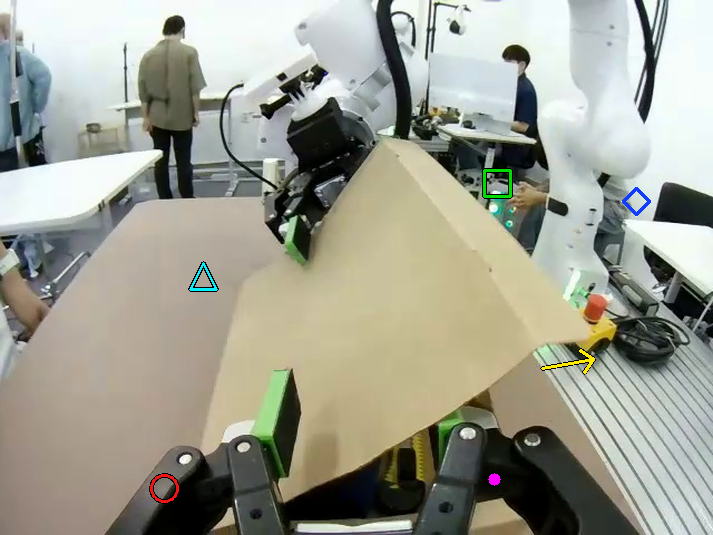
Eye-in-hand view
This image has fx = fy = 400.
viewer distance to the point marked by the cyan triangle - 518 mm.
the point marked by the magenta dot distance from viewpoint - 95 mm.
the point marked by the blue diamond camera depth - 2262 mm.
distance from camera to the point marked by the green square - 2434 mm.
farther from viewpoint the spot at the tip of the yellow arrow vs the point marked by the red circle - The spot at the tip of the yellow arrow.
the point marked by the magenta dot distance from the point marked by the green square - 2572 mm.
